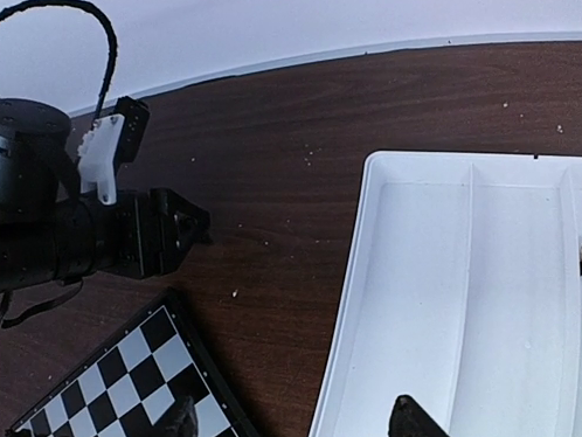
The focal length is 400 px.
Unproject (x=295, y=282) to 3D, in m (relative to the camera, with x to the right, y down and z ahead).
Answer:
(0.003, 0.053, 0.328)

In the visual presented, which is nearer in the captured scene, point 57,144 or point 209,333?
point 57,144

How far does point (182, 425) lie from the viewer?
8.1cm

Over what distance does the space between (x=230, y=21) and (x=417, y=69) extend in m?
0.236

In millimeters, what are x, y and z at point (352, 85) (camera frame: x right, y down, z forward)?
(67, -144, 414)

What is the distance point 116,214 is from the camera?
0.281 meters

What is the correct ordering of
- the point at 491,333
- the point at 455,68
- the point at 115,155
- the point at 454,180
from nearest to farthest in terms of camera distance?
the point at 491,333
the point at 115,155
the point at 454,180
the point at 455,68

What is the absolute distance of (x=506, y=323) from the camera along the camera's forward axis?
0.249 m

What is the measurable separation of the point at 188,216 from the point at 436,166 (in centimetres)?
20.6

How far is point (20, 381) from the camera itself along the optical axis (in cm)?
38.0

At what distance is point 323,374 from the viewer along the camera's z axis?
0.283 m

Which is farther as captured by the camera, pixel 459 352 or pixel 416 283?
pixel 416 283

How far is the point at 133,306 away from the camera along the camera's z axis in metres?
0.374

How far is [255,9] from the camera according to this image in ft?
1.414

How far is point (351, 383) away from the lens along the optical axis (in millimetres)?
269

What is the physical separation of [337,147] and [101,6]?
379mm

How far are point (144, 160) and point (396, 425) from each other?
0.462 metres

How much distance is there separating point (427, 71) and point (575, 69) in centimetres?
16.8

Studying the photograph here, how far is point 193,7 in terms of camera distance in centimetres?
43.8

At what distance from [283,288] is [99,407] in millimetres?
209

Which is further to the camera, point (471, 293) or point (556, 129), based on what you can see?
point (556, 129)

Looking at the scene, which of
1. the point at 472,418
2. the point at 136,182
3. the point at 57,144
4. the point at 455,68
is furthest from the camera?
the point at 136,182

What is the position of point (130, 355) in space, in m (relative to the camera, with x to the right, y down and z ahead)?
(-0.146, 0.126, 0.328)
